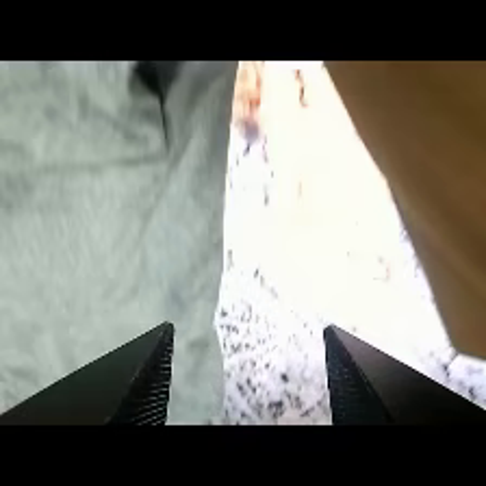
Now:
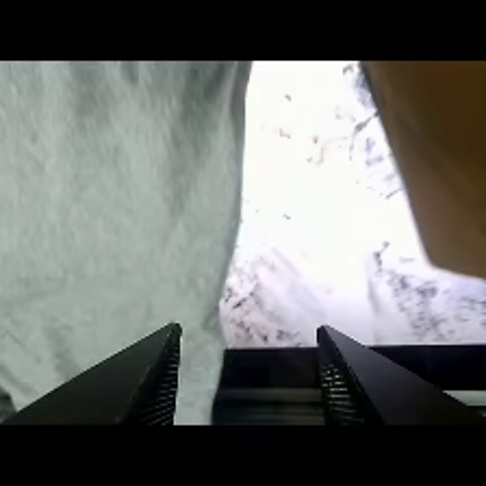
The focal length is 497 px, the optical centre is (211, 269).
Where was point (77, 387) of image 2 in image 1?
on the gripper
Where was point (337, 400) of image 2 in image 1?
on the gripper
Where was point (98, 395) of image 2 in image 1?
on the gripper
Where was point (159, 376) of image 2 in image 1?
on the gripper
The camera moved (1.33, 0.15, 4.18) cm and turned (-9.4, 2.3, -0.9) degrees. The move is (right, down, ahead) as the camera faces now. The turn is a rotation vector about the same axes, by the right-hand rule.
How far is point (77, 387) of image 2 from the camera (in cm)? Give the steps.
Match in image 1: it moves with the camera, so can't triangulate
Estimated depth: about 11.8 cm
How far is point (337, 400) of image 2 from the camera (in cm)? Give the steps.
Match in image 1: it moves with the camera, so can't triangulate
Estimated depth: about 15.7 cm
